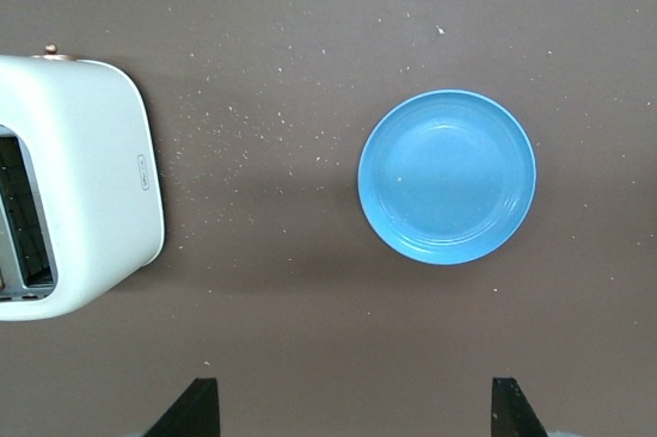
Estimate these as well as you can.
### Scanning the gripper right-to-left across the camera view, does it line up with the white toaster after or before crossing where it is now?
after

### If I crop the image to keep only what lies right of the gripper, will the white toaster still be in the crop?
no

